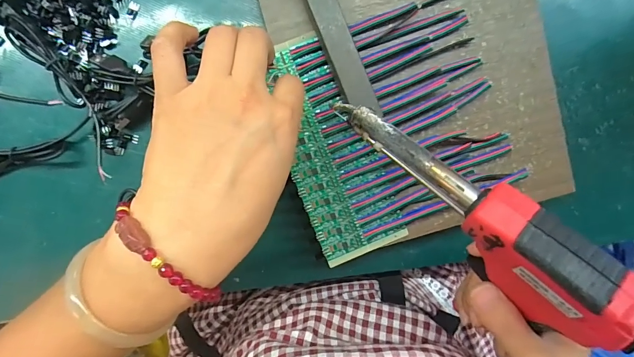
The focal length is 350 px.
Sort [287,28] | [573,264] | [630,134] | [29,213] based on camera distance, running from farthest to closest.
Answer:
[630,134] → [29,213] → [287,28] → [573,264]

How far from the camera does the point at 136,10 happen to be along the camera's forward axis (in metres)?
0.272

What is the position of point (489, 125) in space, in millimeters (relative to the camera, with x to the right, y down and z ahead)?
(132, -40, 268)

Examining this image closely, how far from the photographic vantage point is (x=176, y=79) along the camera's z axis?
17.9cm

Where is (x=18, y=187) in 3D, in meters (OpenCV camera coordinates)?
(-0.235, 0.007, 0.278)

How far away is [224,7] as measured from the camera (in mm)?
280

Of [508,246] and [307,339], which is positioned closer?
[508,246]

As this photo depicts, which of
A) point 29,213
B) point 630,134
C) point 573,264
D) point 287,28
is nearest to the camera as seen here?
point 573,264

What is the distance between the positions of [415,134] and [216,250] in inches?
6.74

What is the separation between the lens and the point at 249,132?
6.76 inches

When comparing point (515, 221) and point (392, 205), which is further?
point (392, 205)

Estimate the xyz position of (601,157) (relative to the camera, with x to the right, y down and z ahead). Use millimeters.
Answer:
(256, -19, 317)

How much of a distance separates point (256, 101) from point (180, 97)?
0.038 meters

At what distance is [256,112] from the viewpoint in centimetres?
17.4

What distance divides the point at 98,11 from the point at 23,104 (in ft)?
0.304

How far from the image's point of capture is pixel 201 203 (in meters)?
0.162

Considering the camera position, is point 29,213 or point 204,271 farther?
point 29,213

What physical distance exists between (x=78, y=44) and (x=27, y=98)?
6.0 cm

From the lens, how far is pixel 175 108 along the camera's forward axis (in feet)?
0.570

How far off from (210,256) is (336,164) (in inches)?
4.98

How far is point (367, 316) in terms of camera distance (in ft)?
0.971

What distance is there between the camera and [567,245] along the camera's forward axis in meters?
0.163

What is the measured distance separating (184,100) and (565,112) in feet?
1.037
